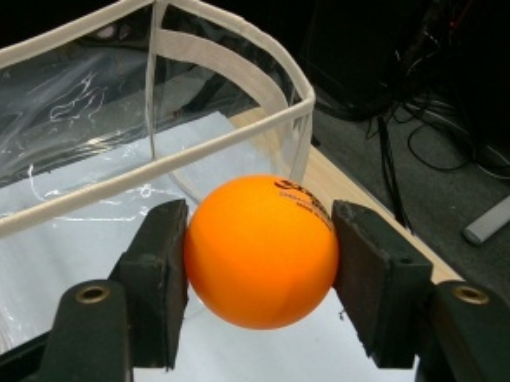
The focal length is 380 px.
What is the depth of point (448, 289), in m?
0.07
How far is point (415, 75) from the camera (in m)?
1.70
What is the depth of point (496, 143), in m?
1.61
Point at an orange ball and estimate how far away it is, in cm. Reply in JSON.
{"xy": [261, 252], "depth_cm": 7.7}
